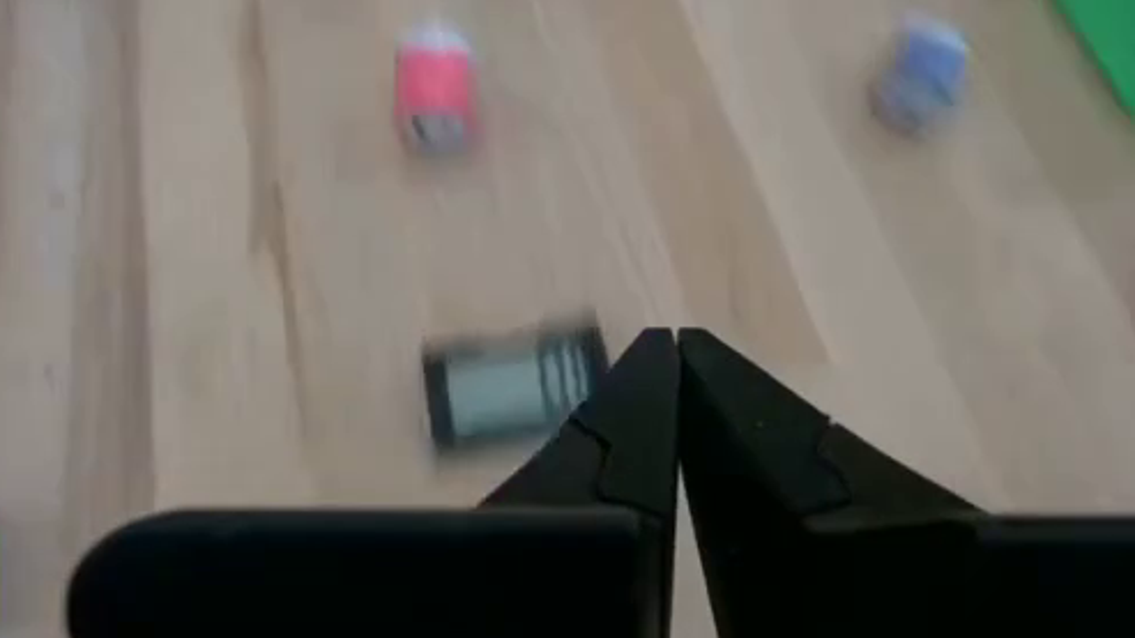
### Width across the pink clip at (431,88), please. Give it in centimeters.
3.0 cm

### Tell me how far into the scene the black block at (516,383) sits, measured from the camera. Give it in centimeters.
24.8 cm

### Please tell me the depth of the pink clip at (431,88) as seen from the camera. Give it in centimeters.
27.3 cm

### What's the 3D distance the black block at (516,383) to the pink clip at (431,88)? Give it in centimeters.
11.1 cm

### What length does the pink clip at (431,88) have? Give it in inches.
2.0 in

